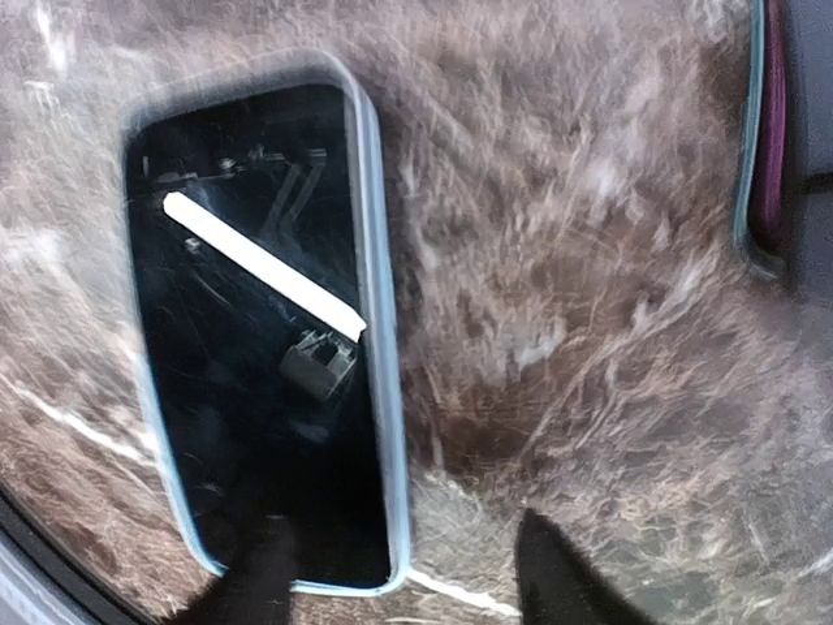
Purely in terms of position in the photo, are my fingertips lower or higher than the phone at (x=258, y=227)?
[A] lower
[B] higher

A

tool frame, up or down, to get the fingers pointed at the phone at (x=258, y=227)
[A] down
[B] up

B

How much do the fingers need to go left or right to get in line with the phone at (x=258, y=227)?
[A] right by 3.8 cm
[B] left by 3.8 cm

B

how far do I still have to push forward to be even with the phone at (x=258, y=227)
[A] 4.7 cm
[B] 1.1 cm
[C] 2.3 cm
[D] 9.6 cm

A

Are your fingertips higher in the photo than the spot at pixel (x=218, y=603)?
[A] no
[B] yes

B

